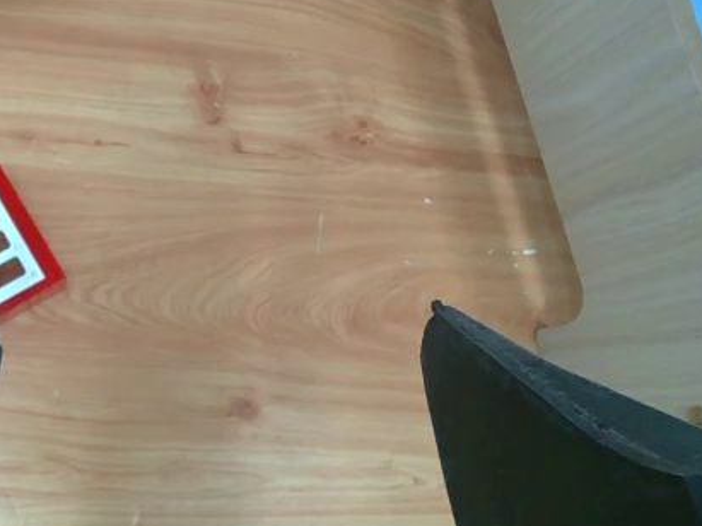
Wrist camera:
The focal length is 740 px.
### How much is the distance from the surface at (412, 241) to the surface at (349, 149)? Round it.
6 cm

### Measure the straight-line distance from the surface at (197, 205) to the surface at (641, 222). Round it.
22 cm

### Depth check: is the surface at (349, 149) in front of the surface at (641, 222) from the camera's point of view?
no

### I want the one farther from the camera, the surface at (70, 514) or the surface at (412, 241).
the surface at (412, 241)

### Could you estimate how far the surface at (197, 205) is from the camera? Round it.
39 cm

